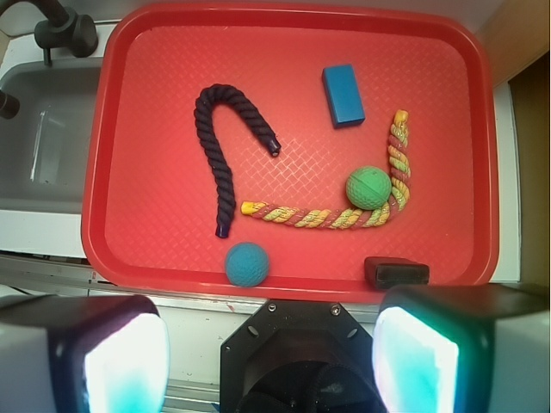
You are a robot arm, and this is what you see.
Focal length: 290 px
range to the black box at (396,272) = 24.0 centimeters
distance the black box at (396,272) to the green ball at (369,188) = 7.7 centimeters
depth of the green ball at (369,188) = 25.2 centimeters
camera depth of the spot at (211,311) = 28.4 centimeters
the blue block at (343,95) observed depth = 28.5 centimeters
